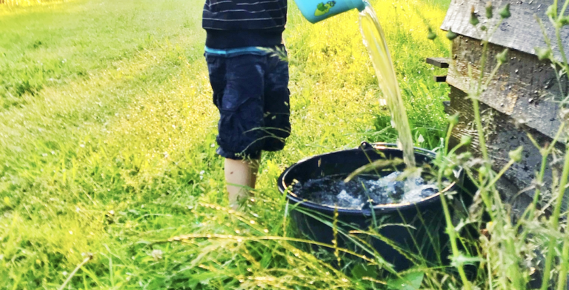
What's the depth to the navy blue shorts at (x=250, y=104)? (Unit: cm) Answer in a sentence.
The depth of the navy blue shorts at (x=250, y=104) is 199.4 cm.

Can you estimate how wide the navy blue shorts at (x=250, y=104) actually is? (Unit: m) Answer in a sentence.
The span of the navy blue shorts at (x=250, y=104) from edge to edge is 0.216 m.

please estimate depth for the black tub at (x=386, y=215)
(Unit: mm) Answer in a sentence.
Along the camera's viewing axis, the black tub at (x=386, y=215) is 1609 mm out.

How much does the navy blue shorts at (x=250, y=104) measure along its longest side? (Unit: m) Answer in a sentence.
In real life, the navy blue shorts at (x=250, y=104) is about 0.315 m long.

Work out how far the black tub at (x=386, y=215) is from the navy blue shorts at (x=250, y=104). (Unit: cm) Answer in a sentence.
A string stretched from the black tub at (x=386, y=215) to the navy blue shorts at (x=250, y=104) would measure 59.5 cm.

